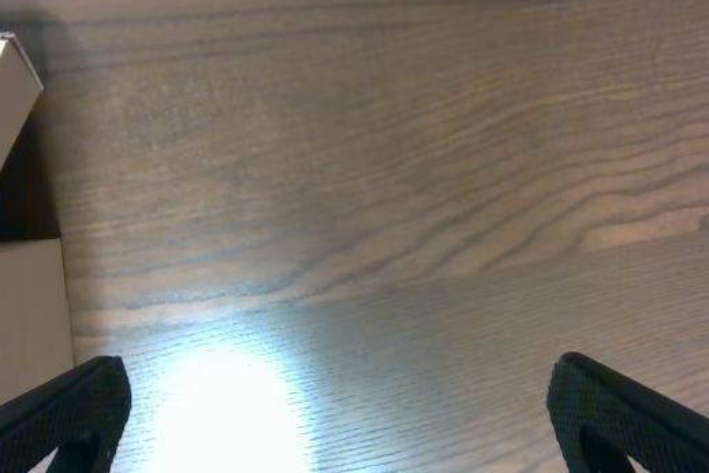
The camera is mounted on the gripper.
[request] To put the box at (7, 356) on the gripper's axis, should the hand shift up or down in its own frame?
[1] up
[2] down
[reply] [2] down
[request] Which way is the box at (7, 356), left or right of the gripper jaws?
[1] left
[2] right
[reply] [1] left
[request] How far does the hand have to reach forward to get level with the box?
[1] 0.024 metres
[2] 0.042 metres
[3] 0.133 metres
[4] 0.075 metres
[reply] [3] 0.133 metres
